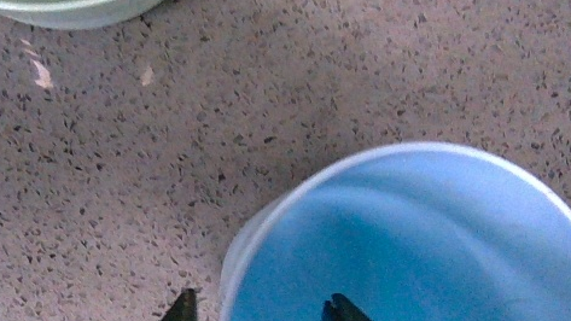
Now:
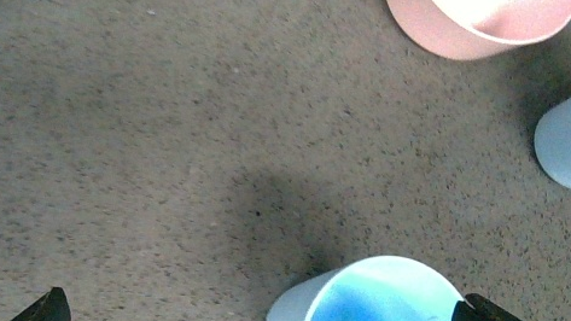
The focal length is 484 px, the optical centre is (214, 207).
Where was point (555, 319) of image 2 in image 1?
out of view
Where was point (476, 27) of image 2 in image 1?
out of view
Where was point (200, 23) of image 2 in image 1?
[556, 17]
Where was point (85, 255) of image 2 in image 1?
out of view
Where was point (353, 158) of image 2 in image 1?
out of view
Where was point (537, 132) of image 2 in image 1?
out of view
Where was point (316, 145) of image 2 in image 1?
out of view
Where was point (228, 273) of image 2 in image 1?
out of view
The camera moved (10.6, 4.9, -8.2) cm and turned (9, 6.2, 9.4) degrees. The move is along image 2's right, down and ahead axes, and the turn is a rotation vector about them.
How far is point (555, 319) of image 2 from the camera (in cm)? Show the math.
In image 1: out of view, so can't triangulate
Depth by eye ≈ 28.2 cm
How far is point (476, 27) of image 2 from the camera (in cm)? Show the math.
In image 1: out of view, so can't triangulate
Depth by eye ≈ 31.8 cm
